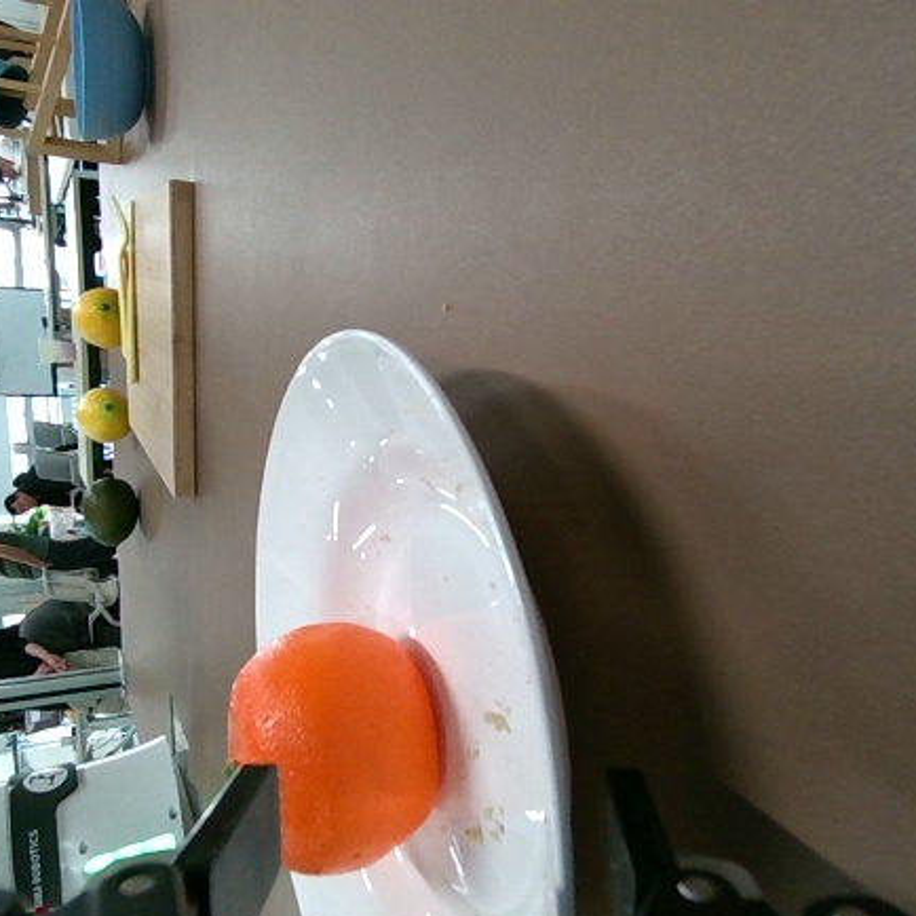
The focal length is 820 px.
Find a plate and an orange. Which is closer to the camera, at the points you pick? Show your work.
Plate: at (380, 526), depth ~ 27.2 cm
Orange: at (330, 705), depth ~ 22.9 cm
Comparison: 22.9 < 27.2
Answer: orange
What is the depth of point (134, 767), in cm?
77.2
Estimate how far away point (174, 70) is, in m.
0.629
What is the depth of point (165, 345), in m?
0.637
